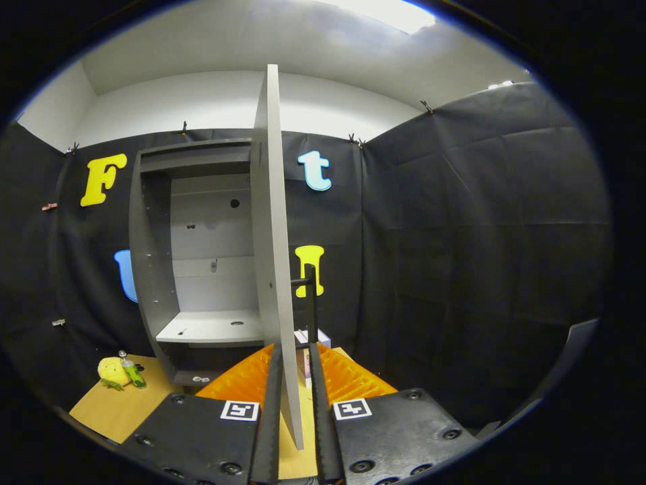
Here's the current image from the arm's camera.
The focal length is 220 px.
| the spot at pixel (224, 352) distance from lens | 65.8 cm |
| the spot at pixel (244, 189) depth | 78.0 cm |
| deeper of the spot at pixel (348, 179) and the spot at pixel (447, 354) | The spot at pixel (348, 179) |
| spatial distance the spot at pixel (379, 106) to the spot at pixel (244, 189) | 133.4 cm |
